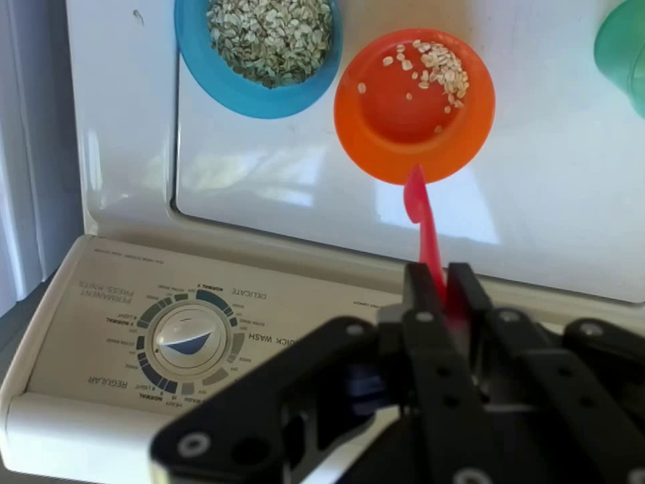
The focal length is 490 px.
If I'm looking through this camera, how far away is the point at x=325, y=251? Close to 50.3 cm.
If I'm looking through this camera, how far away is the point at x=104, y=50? Close to 41.0 cm.
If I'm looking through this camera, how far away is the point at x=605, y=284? Close to 50.4 cm.
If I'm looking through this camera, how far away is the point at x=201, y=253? Close to 51.3 cm.
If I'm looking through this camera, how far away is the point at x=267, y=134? Close to 43.9 cm.
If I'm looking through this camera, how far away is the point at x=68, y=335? Close to 43.4 cm.
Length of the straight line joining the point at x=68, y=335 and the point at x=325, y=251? 24.2 cm
